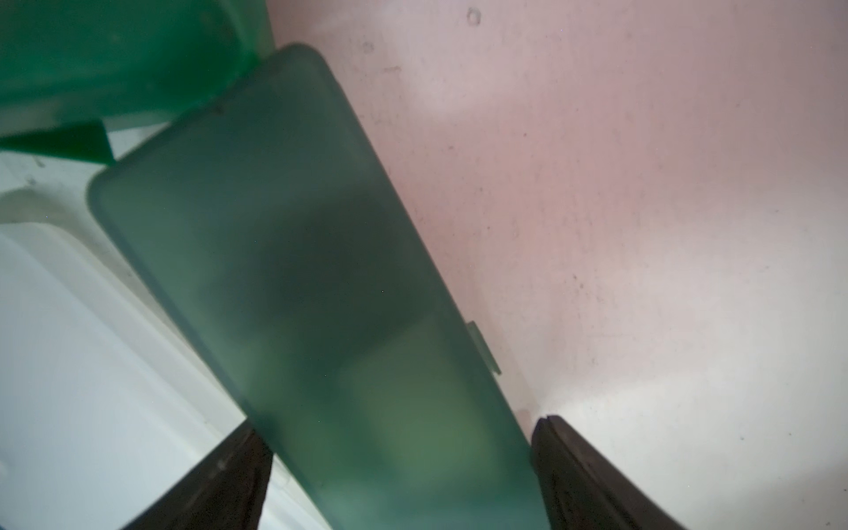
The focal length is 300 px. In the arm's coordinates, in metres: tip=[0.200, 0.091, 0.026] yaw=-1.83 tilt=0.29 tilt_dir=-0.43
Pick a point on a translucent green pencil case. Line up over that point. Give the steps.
Translucent green pencil case: pixel (321, 274)
Spot straight below the gripper: (413, 395)
Offset right in the picture ~ -0.027 m
Offset up in the picture ~ 0.050 m
Picture right, in the arm's axes = (cos(yaw), sin(yaw)) = (cos(-1.83), sin(-1.83)) = (-0.256, -0.967)
Picture up, in the arm's axes = (-sin(yaw), cos(yaw)) = (0.967, -0.256)
Move = offset right * picture right + offset up * picture up = -0.027 * (-0.256, -0.967) + 0.050 * (0.967, -0.256) = (0.055, 0.013) m
Goal = tip + move = (0.200, 0.091) + (0.055, 0.013) = (0.255, 0.104) m
Length of the move = sqrt(0.055**2 + 0.013**2) = 0.057 m
Lined up to begin with (within 0.02 m)? 0.057 >= 0.02, so no
